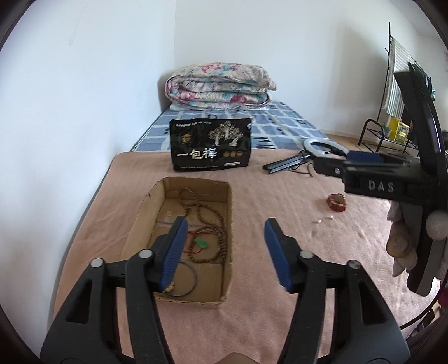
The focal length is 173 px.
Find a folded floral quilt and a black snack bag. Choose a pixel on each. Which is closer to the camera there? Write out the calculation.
Folded floral quilt: at (219, 87), depth ≈ 101.6 cm
Black snack bag: at (211, 149), depth ≈ 48.7 cm
Compare the depths: 48.7 < 101.6
Closer to the camera: black snack bag
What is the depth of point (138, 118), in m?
0.720
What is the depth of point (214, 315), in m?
0.207
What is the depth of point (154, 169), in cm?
50.5
